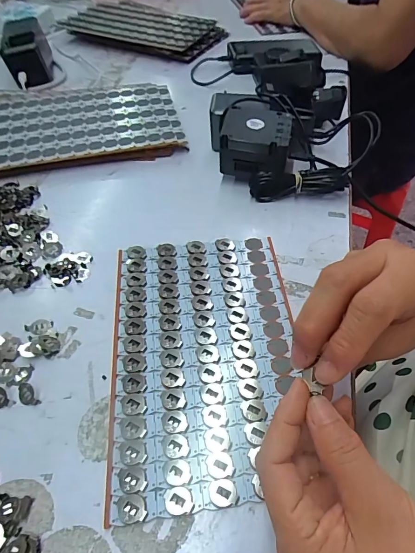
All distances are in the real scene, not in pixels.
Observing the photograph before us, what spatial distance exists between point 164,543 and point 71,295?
23.1 centimetres

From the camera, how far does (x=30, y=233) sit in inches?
15.97

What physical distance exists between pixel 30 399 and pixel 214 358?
0.146 m

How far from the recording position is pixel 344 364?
0.167m

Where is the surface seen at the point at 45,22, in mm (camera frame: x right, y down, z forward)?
(-298, -468, 803)

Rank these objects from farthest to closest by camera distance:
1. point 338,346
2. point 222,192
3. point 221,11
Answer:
point 221,11 > point 222,192 > point 338,346

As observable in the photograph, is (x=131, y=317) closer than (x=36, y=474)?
No

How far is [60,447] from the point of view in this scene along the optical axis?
252 millimetres

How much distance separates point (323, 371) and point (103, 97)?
0.537 m

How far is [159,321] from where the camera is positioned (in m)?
0.316

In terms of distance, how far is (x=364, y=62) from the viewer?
65.6 centimetres

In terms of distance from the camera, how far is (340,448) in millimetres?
150

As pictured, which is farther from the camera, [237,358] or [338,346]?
[237,358]

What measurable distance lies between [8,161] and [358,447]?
0.496 meters

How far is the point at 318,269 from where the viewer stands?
35.2 centimetres

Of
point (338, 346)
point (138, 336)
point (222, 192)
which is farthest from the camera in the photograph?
point (222, 192)

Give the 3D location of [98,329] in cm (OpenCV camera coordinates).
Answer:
(-9.5, 5.0, 32.1)

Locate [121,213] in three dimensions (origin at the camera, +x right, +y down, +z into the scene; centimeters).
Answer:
(-9.3, -6.5, 42.4)

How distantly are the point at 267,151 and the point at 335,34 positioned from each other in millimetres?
426

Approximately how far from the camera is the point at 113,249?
38.7cm

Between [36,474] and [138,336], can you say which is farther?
[138,336]

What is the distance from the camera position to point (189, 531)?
0.206 meters

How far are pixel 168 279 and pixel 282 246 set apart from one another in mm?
124
